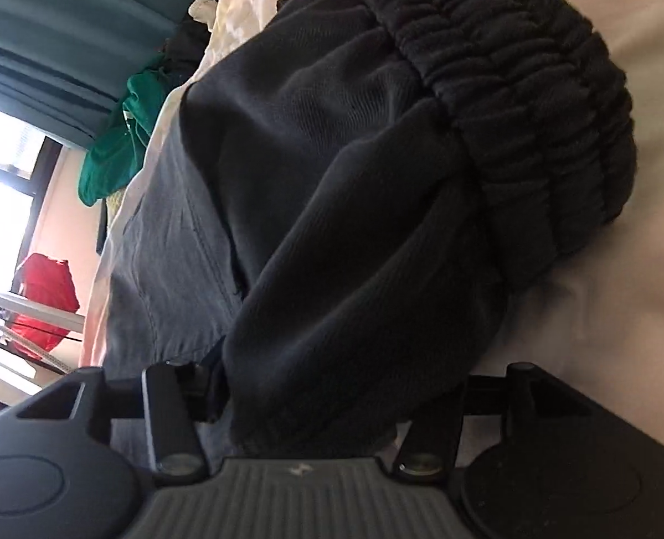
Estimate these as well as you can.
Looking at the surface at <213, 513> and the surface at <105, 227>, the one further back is the surface at <105, 227>.
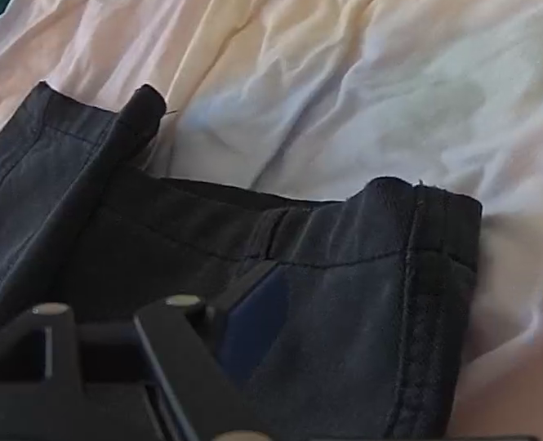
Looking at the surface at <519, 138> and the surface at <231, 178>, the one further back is the surface at <231, 178>.
